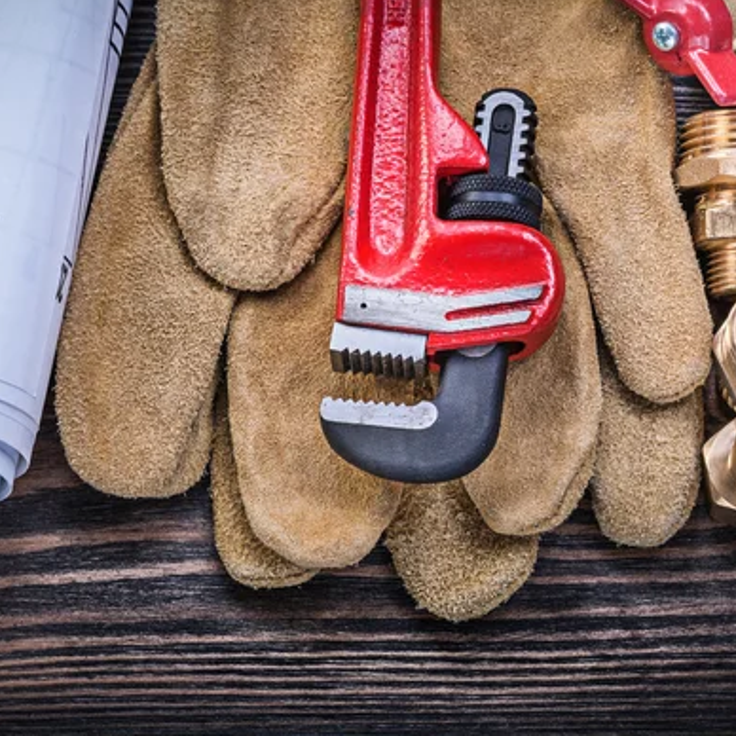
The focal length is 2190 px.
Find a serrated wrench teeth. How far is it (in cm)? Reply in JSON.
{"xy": [380, 414], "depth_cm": 47.8}
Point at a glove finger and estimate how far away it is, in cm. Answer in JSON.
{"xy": [137, 331], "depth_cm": 51.0}
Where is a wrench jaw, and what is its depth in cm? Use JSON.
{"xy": [425, 423], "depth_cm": 47.6}
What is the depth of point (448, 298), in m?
0.484
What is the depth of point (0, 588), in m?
0.522
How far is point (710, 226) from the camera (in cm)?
51.6
